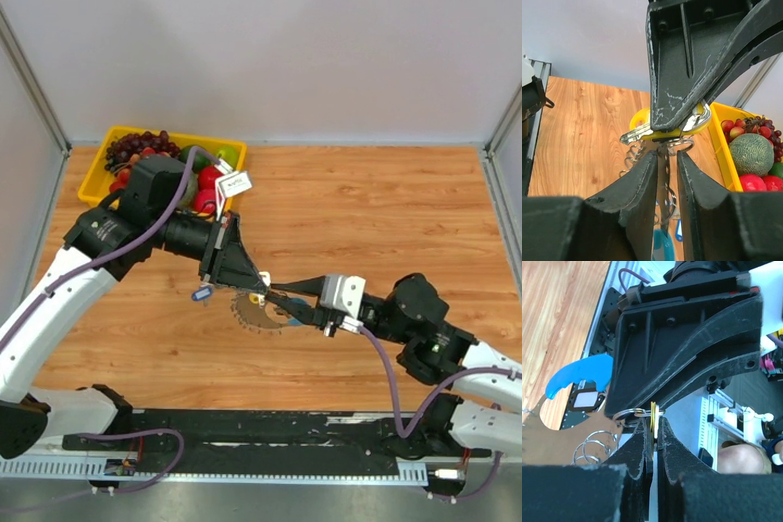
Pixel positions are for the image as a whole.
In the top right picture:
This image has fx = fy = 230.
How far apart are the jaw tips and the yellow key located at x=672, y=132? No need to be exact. 1 in
